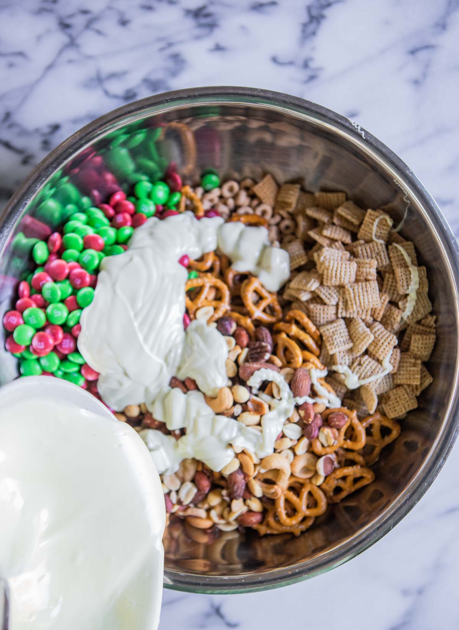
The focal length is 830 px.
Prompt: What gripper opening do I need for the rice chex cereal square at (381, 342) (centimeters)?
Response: approx. 1.7 cm

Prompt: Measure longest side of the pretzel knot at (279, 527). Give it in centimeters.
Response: approx. 3.4 cm

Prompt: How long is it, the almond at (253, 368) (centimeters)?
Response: approx. 2.3 cm

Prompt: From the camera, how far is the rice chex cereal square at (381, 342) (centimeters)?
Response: approx. 50.6 cm

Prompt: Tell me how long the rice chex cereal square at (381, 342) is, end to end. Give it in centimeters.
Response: approx. 2.4 cm

